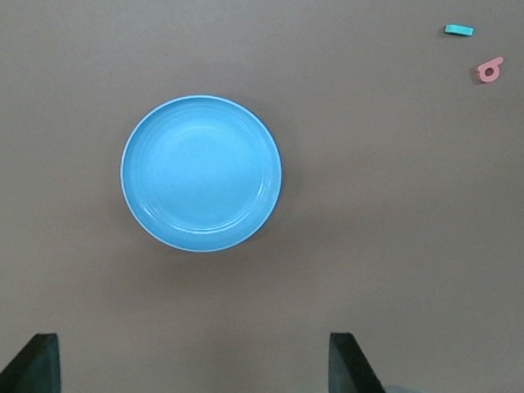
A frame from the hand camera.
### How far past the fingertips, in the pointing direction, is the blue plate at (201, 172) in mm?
roughly 421 mm

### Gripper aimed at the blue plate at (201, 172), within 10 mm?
no

